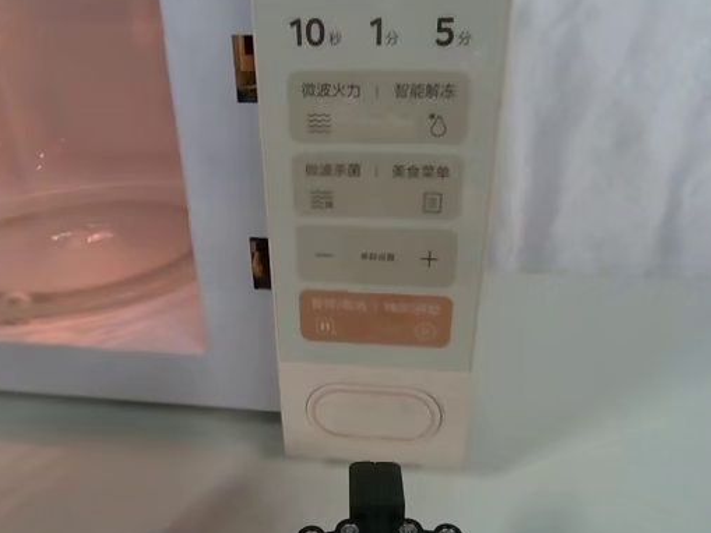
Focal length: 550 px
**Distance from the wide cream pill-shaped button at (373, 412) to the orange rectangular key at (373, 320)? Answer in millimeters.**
46 millimeters

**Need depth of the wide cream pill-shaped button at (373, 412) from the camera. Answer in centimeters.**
23.2 centimeters

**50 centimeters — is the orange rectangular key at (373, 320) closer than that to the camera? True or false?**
true

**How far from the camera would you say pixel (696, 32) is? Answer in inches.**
17.6 inches

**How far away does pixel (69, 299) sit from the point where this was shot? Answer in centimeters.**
30.8 centimeters

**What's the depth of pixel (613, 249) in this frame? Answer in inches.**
20.7 inches

